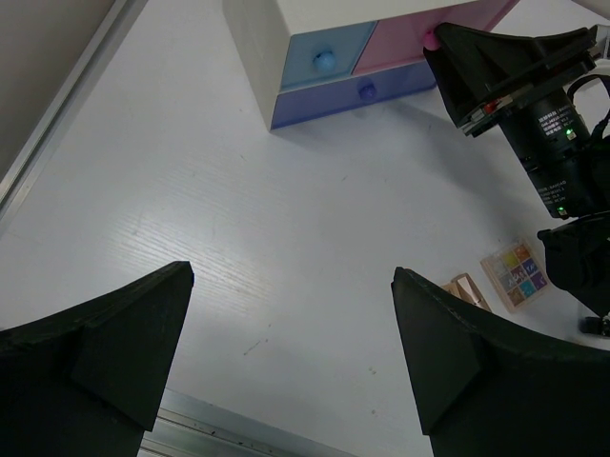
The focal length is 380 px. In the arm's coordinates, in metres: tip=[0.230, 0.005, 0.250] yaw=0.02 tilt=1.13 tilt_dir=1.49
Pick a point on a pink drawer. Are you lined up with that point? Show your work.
Pink drawer: pixel (395, 45)
Spot straight below the gripper: (251, 302)
Gap right in the image: about 0.111 m
Gap up in the image: about 0.224 m
Image right, in the arm's axes = (cos(yaw), sin(yaw)) = (cos(0.02), sin(0.02)) = (1.000, 0.020)
Image up, in the arm's axes = (-sin(yaw), cos(yaw)) = (-0.020, 1.000)
Move = gap right * image right + gap up * image up = 0.111 * (1.000, 0.020) + 0.224 * (-0.020, 1.000) = (0.107, 0.226) m
Goal = tip + move = (0.230, 0.005) + (0.107, 0.226) = (0.337, 0.231) m
Length of the move = sqrt(0.107^2 + 0.226^2) = 0.250 m
Lined up (within 0.02 m)? 0.250 >= 0.02, so no
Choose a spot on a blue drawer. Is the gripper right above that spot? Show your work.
Blue drawer: pixel (316, 102)
Spot straight below the gripper: (251, 302)
Gap right in the image: about 0.057 m
Gap up in the image: about 0.205 m
Image right, in the arm's axes = (cos(yaw), sin(yaw)) = (cos(0.02), sin(0.02)) = (1.000, 0.020)
Image up, in the arm's axes = (-sin(yaw), cos(yaw)) = (-0.020, 1.000)
Move = gap right * image right + gap up * image up = 0.057 * (1.000, 0.020) + 0.205 * (-0.020, 1.000) = (0.053, 0.206) m
Goal = tip + move = (0.230, 0.005) + (0.053, 0.206) = (0.283, 0.211) m
Length of the move = sqrt(0.053^2 + 0.206^2) = 0.213 m
Lined up (within 0.02 m)? 0.213 >= 0.02, so no
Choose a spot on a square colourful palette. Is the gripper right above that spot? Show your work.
Square colourful palette: pixel (518, 276)
Spot straight below the gripper: (251, 302)
Gap right in the image: about 0.313 m
Gap up in the image: about 0.035 m
Image right, in the arm's axes = (cos(yaw), sin(yaw)) = (cos(0.02), sin(0.02)) = (1.000, 0.020)
Image up, in the arm's axes = (-sin(yaw), cos(yaw)) = (-0.020, 1.000)
Move = gap right * image right + gap up * image up = 0.313 * (1.000, 0.020) + 0.035 * (-0.020, 1.000) = (0.312, 0.041) m
Goal = tip + move = (0.230, 0.005) + (0.312, 0.041) = (0.542, 0.046) m
Length of the move = sqrt(0.312^2 + 0.041^2) = 0.315 m
Lined up (within 0.02 m)? 0.315 >= 0.02, so no
